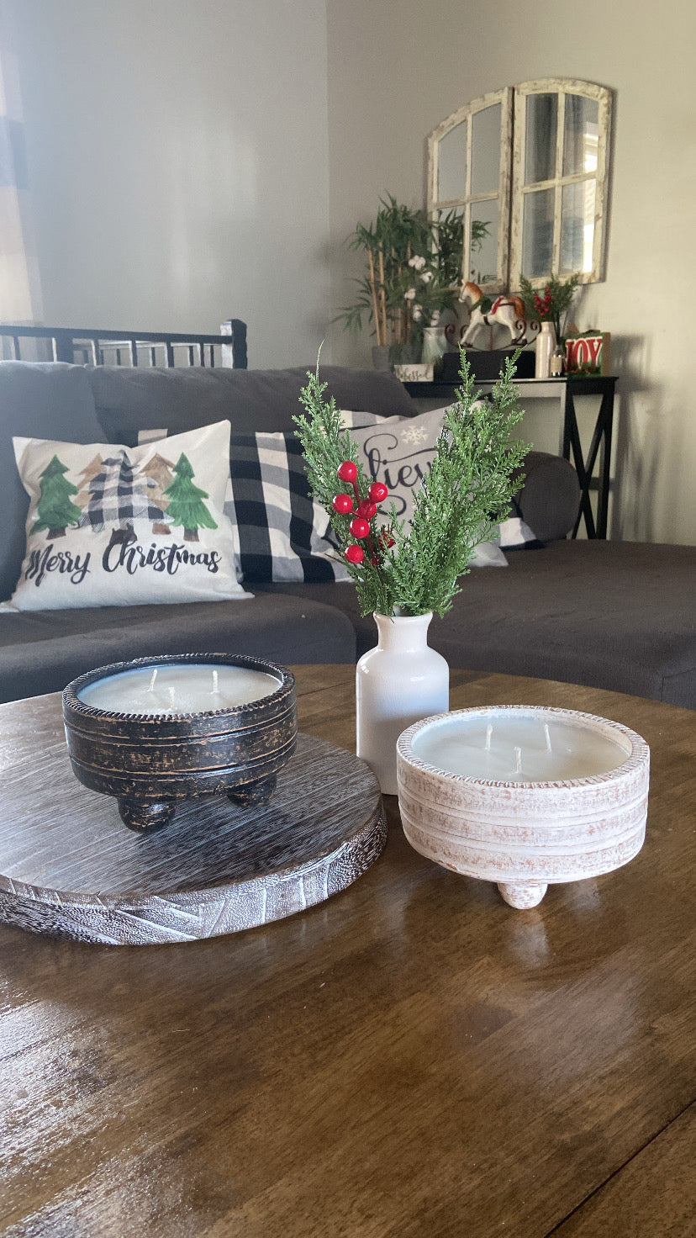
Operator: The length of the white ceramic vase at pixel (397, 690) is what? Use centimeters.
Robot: 15.6 centimeters
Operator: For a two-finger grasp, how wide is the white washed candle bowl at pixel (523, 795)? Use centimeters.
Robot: 17.6 centimeters
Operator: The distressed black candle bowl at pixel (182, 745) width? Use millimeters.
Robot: 162 millimeters
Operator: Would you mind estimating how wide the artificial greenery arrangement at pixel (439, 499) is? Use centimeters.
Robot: 19.5 centimeters
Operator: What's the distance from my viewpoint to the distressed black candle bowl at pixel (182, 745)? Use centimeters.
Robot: 94.3 centimeters
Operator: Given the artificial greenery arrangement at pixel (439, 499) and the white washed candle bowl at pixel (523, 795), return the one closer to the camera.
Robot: the white washed candle bowl
